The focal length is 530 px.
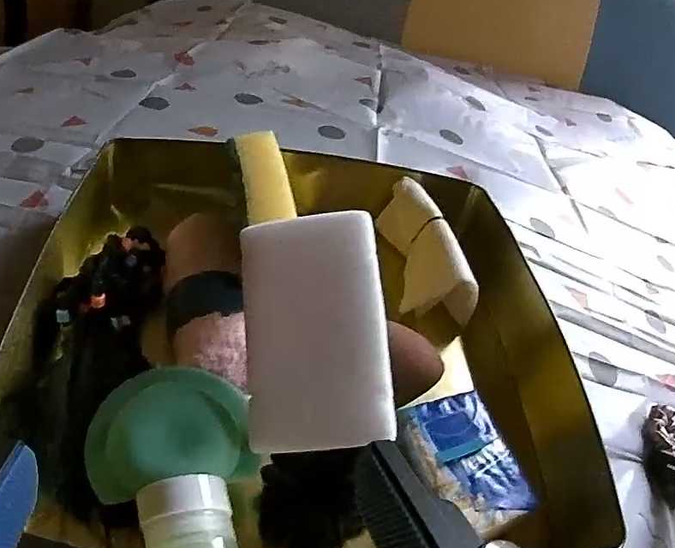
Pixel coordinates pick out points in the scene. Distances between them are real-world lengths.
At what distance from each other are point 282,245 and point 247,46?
50.5cm

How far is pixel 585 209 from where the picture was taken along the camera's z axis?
55.7 cm

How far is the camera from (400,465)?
0.101m

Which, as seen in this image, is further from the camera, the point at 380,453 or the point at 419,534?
the point at 380,453

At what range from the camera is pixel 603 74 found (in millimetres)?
942

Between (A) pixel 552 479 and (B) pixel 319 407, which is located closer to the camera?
(B) pixel 319 407

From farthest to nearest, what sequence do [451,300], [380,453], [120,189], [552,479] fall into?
[120,189] > [451,300] > [552,479] > [380,453]

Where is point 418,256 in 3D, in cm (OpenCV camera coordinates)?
(5.3, -1.1, 34.0)

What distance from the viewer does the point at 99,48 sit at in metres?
0.588

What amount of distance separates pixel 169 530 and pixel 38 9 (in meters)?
1.327

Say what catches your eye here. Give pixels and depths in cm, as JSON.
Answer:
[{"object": "rolled cream cloth", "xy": [430, 261], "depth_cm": 32.8}, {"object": "yellow sponge", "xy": [265, 180], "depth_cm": 27.7}, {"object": "gold-lined box", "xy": [563, 390], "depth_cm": 26.3}, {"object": "green lidded bottle", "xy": [173, 458], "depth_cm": 18.3}, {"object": "white sponge block", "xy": [319, 330], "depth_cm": 20.8}]

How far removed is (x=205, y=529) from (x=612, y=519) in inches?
7.01

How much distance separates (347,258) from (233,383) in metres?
0.073

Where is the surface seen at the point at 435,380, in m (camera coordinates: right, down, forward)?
(0.049, 0.050, 0.250)

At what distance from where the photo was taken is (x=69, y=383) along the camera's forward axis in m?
0.205

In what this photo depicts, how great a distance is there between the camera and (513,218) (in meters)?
0.478

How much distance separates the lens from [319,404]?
0.650 feet

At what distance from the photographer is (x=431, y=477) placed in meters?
0.222
